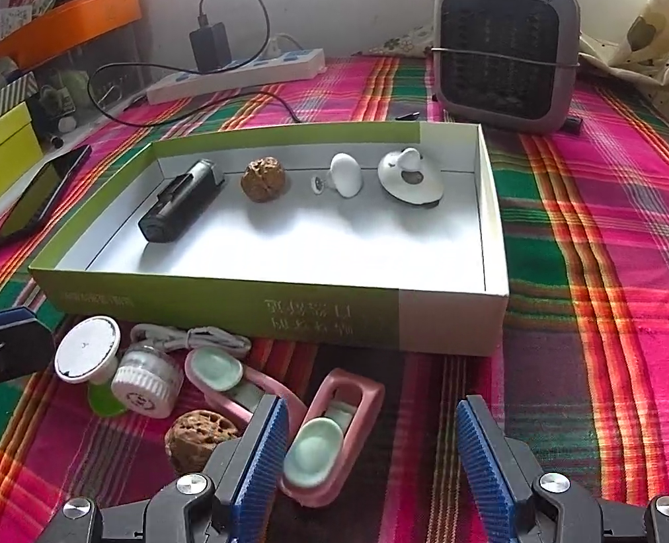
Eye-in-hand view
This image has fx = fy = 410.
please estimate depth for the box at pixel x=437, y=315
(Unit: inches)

5.4 in

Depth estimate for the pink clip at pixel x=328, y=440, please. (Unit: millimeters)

114 mm

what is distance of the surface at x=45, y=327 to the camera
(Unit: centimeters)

12.0 cm

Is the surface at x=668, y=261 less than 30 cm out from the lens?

Yep

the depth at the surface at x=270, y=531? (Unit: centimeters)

11.2 cm

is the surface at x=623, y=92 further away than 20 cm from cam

Yep

